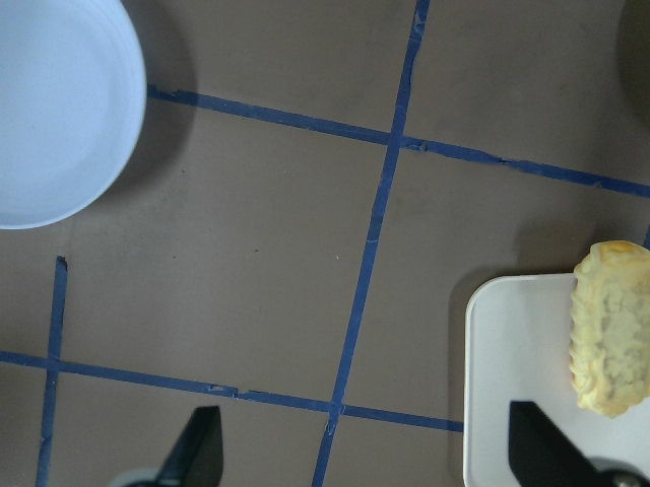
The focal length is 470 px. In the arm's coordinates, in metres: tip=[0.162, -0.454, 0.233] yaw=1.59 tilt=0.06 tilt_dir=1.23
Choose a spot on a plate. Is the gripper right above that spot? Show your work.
Plate: at (73, 80)
Going straight down, the gripper lands at: (327, 275)
Offset right in the picture ≈ -0.190 m
Offset up in the picture ≈ 0.160 m
Picture right, in the arm's axes = (cos(yaw), sin(yaw)) = (cos(1.59), sin(1.59)) = (-0.019, 1.000)
Picture up, in the arm's axes = (-sin(yaw), cos(yaw)) = (-1.000, -0.019)
Move = offset right × picture right + offset up × picture up = -0.190 × (-0.019, 1.000) + 0.160 × (-1.000, -0.019) = (-0.156, -0.193) m
Target = tip + move = (0.162, -0.454) + (-0.156, -0.193) = (0.006, -0.647) m
Length of the move = √((-0.156)² + (-0.193)²) = 0.248 m
Lined up (within 0.02 m)? 0.248 ≥ 0.02, so no
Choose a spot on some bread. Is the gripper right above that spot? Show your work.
Bread: at (610, 309)
Going straight down, the gripper lands at: (327, 275)
Offset right in the picture ≈ 0.216 m
Offset up in the picture ≈ -0.025 m
Picture right, in the arm's axes = (cos(yaw), sin(yaw)) = (cos(1.59), sin(1.59)) = (-0.019, 1.000)
Picture up, in the arm's axes = (-sin(yaw), cos(yaw)) = (-1.000, -0.019)
Move = offset right × picture right + offset up × picture up = 0.216 × (-0.019, 1.000) + (-0.025) × (-1.000, -0.019) = (0.021, 0.216) m
Target = tip + move = (0.162, -0.454) + (0.021, 0.216) = (0.183, -0.238) m
Length of the move = √(0.021² + 0.216²) = 0.217 m
Lined up (within 0.02 m)? 0.217 ≥ 0.02, so no
